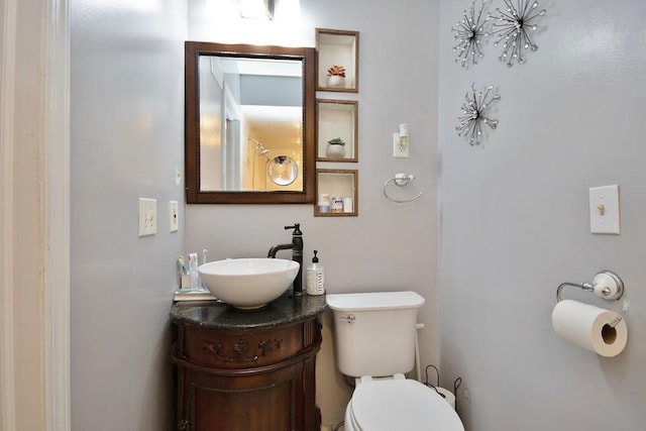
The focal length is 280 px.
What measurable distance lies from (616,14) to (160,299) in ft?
5.39

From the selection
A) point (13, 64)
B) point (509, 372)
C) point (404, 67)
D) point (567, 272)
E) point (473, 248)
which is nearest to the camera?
point (13, 64)

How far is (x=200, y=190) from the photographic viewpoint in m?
1.44

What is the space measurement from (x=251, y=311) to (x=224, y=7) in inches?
58.8

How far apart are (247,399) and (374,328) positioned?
0.62 m

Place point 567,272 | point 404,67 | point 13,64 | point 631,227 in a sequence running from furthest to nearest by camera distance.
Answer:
1. point 404,67
2. point 567,272
3. point 631,227
4. point 13,64

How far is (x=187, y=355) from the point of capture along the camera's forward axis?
3.58 ft

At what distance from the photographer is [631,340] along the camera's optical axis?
0.69 meters

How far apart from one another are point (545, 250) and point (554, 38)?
67cm

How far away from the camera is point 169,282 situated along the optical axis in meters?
1.19

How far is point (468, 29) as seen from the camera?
4.32 ft

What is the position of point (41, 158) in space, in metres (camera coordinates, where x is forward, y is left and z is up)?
(0.51, 0.50, 0.10)

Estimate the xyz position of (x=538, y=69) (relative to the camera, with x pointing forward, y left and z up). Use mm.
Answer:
(949, -721, 489)

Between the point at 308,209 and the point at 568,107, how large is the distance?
1.09 metres

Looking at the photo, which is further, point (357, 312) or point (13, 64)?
point (357, 312)

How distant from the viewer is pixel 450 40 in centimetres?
149

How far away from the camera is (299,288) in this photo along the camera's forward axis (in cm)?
138

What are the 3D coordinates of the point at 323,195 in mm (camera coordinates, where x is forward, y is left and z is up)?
(1552, -3, 110)

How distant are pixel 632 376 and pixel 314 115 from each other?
4.80ft

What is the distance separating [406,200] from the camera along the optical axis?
1569 mm

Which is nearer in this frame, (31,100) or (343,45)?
(31,100)

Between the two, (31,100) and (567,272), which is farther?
(567,272)

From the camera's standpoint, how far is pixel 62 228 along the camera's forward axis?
54cm
